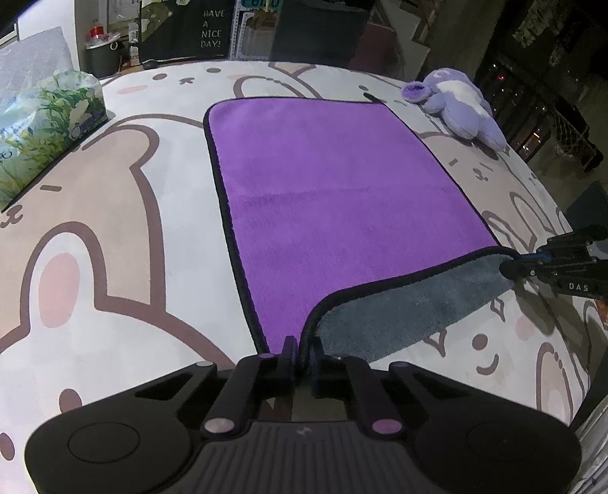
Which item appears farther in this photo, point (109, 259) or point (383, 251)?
point (383, 251)

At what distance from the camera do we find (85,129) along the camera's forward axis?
219mm

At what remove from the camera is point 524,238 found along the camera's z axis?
31.6cm

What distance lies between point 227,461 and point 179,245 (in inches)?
6.87

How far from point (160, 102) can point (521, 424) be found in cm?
42.3

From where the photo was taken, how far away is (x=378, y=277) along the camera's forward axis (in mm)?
213

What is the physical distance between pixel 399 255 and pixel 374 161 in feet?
0.409

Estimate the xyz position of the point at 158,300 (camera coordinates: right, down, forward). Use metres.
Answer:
(-0.095, 0.015, 0.170)

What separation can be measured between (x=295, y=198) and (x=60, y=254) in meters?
0.204

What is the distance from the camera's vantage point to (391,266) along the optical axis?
8.73 inches

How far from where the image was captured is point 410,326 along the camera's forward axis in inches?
7.90

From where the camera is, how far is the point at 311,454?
0.051m

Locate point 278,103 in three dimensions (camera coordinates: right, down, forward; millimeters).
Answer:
(-30, -221, 311)

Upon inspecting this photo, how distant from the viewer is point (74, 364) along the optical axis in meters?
0.134

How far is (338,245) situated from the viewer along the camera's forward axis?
0.717ft

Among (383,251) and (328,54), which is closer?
(383,251)

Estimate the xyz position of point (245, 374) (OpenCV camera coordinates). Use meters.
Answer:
(-0.019, 0.032, 0.089)

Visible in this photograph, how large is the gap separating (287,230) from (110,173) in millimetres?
181

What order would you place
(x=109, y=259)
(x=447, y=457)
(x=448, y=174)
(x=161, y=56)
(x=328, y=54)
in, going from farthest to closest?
(x=161, y=56) → (x=328, y=54) → (x=448, y=174) → (x=109, y=259) → (x=447, y=457)

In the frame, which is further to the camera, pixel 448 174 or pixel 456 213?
pixel 448 174

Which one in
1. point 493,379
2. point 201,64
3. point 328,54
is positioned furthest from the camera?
point 328,54

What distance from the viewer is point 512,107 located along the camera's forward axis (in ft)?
5.827

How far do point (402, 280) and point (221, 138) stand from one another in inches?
8.60
